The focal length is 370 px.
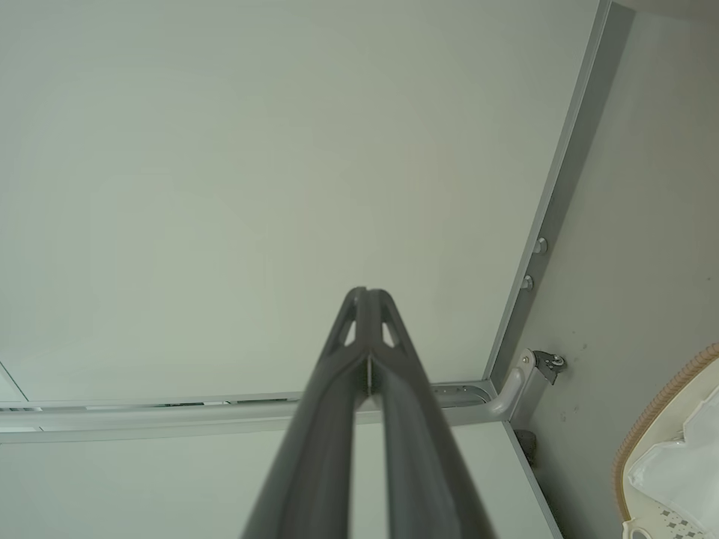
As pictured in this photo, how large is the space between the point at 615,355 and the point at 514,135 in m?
0.417

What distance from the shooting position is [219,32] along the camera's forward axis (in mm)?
509

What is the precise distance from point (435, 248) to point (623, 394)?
1.329 feet

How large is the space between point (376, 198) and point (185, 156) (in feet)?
1.080

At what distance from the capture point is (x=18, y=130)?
0.533 m

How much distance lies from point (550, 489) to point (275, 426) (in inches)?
24.77

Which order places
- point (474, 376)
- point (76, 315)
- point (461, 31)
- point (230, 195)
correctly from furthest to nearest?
1. point (474, 376)
2. point (76, 315)
3. point (230, 195)
4. point (461, 31)

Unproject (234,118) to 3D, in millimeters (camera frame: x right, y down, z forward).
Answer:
(-196, -236, 572)

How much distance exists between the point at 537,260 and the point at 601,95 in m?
0.361

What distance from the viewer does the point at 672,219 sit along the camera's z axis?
1.689 feet

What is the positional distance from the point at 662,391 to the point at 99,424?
1.017 meters

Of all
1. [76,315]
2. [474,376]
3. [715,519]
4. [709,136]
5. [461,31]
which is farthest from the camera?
[474,376]

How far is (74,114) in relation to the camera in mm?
534

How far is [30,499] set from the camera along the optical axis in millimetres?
662

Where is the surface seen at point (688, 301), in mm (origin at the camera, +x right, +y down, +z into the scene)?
(450, 44, 494)

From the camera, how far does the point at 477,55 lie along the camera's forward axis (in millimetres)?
562

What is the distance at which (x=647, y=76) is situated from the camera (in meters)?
0.546

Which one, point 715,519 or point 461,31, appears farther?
point 461,31

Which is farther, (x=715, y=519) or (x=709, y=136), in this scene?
(x=709, y=136)

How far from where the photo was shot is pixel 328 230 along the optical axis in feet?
2.290

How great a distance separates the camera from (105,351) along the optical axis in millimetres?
791

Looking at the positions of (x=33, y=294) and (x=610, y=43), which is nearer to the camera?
(x=610, y=43)

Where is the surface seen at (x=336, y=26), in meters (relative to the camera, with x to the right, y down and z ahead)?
(-0.033, -0.351, 0.525)
